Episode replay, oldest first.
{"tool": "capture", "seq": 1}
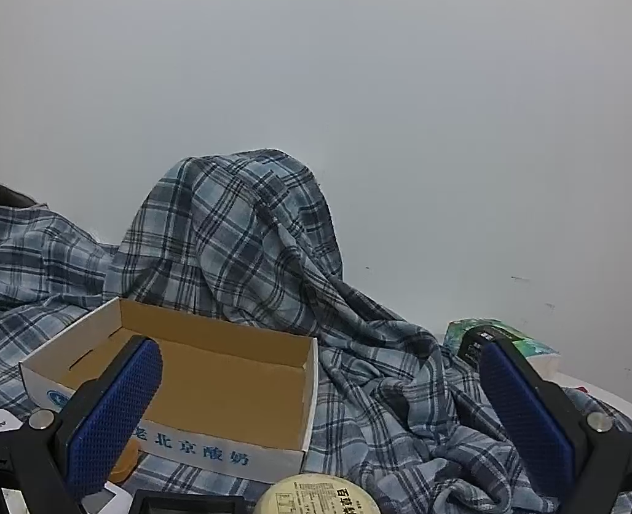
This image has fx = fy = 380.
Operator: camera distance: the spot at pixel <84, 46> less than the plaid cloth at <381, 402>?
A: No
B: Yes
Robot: A: No
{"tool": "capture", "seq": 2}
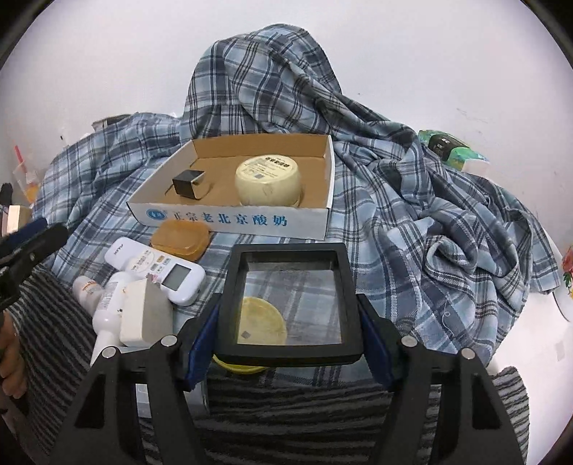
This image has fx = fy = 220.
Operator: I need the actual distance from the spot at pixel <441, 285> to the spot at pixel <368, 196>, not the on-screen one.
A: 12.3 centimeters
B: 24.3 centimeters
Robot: A: 12.3 centimeters
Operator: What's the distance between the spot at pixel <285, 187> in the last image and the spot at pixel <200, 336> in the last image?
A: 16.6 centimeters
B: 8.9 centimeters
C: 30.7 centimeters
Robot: A: 16.6 centimeters
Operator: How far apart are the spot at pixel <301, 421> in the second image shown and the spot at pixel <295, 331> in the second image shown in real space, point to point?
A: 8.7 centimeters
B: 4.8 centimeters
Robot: B: 4.8 centimeters
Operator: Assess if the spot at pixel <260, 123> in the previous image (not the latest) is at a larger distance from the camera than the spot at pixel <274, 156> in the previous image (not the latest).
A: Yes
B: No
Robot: A: Yes
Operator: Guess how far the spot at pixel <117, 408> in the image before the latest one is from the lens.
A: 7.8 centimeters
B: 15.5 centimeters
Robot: A: 7.8 centimeters
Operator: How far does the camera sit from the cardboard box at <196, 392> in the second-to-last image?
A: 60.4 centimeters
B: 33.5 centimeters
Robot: B: 33.5 centimeters
